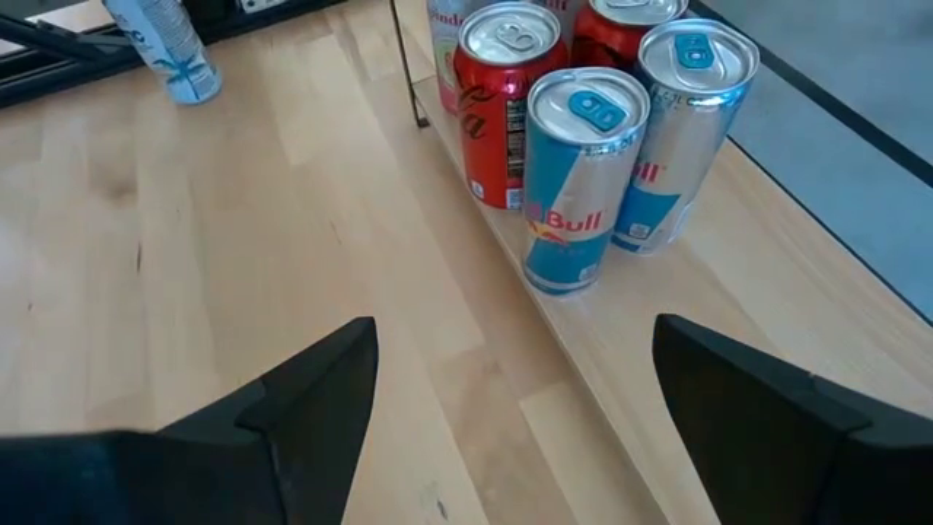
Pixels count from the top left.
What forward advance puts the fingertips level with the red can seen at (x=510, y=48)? 17.6 cm
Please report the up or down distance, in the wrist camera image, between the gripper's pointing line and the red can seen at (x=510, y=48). up: 7.4 cm
